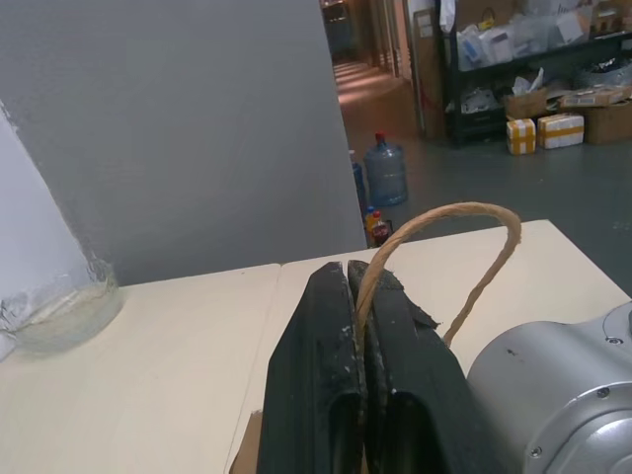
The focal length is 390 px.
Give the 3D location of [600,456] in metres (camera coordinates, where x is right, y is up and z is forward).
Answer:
(0.100, -0.076, 0.135)

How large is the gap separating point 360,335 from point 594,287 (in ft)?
1.44

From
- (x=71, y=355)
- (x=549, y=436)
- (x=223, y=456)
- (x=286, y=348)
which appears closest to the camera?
(x=286, y=348)

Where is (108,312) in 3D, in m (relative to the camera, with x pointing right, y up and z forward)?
(-0.308, -0.108, 0.573)

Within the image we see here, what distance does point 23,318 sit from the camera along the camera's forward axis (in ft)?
1.83

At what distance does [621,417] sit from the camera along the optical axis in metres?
0.13

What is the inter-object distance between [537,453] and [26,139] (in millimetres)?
788

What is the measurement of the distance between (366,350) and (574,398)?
0.11 meters

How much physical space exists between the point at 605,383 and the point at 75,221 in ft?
2.58

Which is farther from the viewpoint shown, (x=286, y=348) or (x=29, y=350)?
(x=29, y=350)

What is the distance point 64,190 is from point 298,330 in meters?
0.76

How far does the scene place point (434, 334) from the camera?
0.219ft

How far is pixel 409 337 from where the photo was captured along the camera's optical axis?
6.5 cm

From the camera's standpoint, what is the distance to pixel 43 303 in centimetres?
59.4

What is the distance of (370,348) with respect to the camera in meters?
0.07

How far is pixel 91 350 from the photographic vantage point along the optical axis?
0.52 metres

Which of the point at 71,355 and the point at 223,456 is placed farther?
the point at 71,355

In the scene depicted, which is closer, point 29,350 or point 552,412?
point 552,412

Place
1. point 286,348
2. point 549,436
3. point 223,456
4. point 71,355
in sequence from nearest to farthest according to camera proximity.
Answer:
1. point 286,348
2. point 549,436
3. point 223,456
4. point 71,355

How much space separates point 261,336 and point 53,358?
0.30 meters

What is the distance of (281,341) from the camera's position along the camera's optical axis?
0.230 ft

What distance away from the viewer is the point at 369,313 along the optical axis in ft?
0.23

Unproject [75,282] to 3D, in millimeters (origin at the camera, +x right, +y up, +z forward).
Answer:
(-388, -70, 623)
